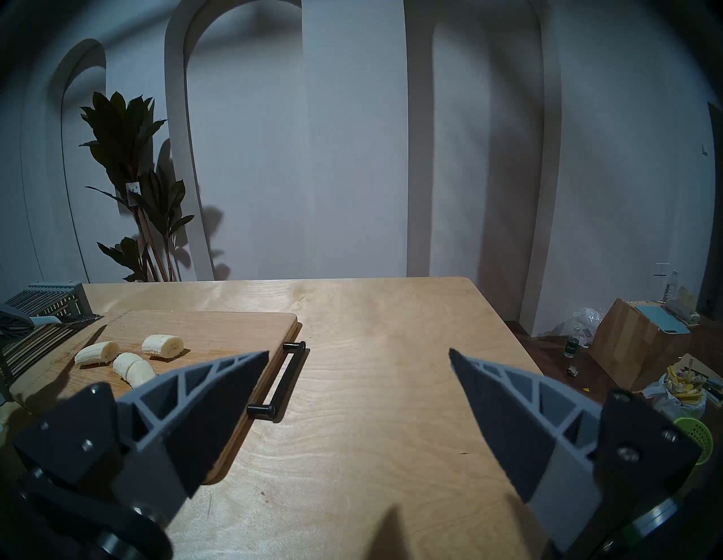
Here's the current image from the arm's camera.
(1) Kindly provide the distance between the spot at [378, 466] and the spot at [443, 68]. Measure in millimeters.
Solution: Straight line: 1764 millimeters.
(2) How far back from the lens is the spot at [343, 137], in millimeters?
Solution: The depth is 1334 millimeters.
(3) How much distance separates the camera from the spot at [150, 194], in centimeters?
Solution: Approximately 138.4 centimeters.
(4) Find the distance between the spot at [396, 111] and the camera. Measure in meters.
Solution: 1.262 meters.
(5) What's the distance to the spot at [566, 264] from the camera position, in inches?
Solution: 56.4 inches, roughly.
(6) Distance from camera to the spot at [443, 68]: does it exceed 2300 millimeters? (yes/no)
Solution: No
